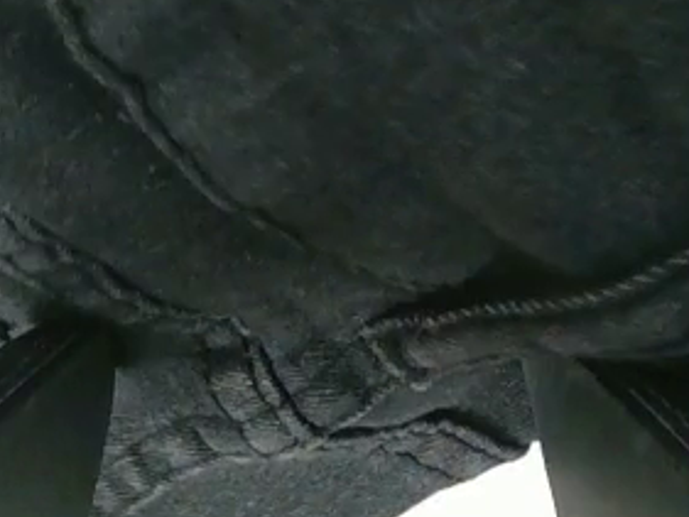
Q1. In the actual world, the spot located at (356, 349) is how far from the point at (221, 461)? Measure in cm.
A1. 3.2

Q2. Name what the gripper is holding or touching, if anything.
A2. Dark, stitched fabric

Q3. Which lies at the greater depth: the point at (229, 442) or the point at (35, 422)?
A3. point at (229, 442)

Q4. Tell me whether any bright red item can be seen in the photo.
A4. No, nothing bright red

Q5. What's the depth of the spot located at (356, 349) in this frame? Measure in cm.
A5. 13.3

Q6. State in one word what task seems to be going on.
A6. Folding

